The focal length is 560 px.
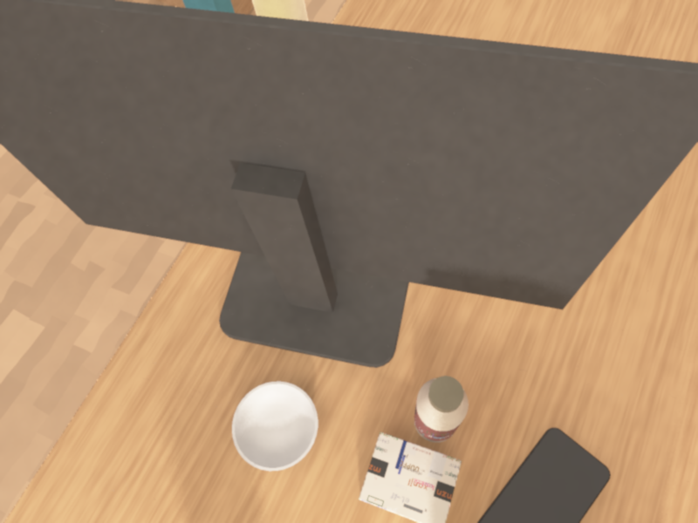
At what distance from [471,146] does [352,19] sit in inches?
24.01

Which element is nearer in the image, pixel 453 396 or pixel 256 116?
pixel 256 116

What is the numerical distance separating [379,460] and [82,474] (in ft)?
1.108

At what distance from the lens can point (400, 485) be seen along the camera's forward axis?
582 mm

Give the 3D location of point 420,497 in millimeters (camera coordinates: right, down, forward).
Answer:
(73, 241, 576)

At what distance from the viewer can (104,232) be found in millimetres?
1675

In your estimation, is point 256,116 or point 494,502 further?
point 494,502

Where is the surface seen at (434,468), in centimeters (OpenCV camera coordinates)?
(8.8, 21.5, 58.7)

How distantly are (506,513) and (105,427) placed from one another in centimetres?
45.8

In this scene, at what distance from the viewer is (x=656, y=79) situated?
289 millimetres

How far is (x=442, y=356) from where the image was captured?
2.173 feet

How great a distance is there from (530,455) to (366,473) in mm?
177

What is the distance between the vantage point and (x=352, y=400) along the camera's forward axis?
64.9 centimetres

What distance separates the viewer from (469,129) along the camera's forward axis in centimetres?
35.8

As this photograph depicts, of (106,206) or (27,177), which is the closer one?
(106,206)

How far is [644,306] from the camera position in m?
0.668

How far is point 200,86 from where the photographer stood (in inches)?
14.98

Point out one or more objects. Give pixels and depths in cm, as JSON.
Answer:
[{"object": "bottle", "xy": [440, 409], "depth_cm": 49.0}, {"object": "monitor", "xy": [341, 156], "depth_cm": 41.9}, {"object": "box", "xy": [410, 480], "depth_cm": 58.4}, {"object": "bowl", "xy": [275, 425], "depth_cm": 64.0}]
